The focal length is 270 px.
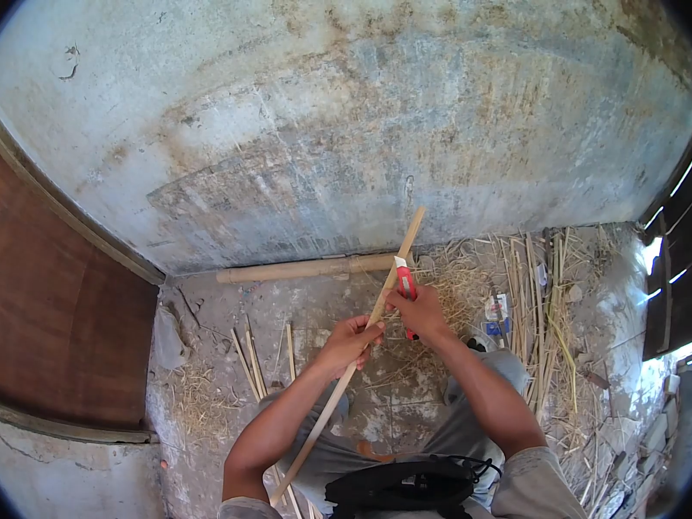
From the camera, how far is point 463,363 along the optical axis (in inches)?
14.30

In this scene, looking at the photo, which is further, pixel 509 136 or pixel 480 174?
pixel 480 174

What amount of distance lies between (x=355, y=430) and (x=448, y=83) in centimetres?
102.7

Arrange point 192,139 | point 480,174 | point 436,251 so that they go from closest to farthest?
point 192,139
point 480,174
point 436,251

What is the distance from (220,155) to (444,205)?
698mm

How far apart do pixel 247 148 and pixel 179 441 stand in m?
1.220

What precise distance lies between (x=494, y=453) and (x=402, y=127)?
735 mm

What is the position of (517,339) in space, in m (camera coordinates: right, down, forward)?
(0.613, 0.284, 0.779)

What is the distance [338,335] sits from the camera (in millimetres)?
423

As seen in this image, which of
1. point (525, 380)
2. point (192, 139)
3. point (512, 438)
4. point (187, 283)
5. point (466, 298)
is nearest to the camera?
point (512, 438)

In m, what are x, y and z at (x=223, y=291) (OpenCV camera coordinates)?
(-0.549, 0.143, 1.103)

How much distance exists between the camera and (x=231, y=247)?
100.6 cm

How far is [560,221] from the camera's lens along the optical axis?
886mm

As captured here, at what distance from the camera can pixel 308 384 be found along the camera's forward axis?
0.384 m

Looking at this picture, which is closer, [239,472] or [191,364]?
[239,472]

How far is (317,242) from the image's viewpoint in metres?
1.012

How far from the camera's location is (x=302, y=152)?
25.02 inches

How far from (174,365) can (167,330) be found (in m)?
0.167

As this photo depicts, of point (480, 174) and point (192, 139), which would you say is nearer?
point (192, 139)

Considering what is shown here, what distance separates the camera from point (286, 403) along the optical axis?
373 millimetres

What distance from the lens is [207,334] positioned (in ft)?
3.383

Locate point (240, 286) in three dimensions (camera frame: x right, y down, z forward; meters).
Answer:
(-0.461, 0.119, 1.103)

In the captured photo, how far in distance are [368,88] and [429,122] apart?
0.567 ft
